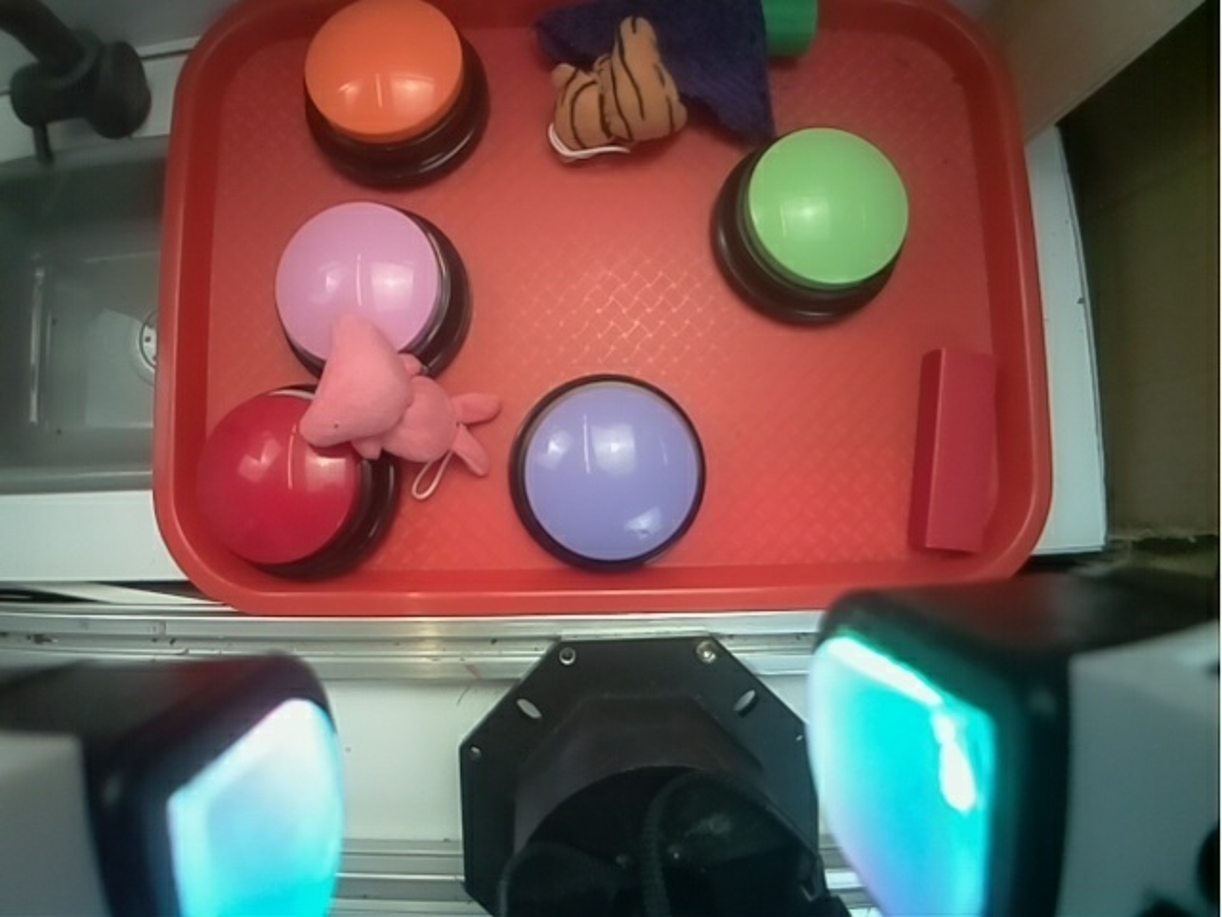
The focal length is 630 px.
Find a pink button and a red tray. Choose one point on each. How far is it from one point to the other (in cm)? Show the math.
Pink button: at (363, 258), depth ≈ 25.3 cm
Red tray: at (596, 277), depth ≈ 28.9 cm
Difference in the image plane ≈ 9.5 cm
Depth difference = 28.9 - 25.3 = 3.6 cm
Distance = sqrt(difference in the image plane^2 + depth difference^2) = sqrt(9.5^2 + 3.6^2) = 10.2 cm
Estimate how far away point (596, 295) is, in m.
0.29
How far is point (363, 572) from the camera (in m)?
0.28
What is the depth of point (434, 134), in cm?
27.1
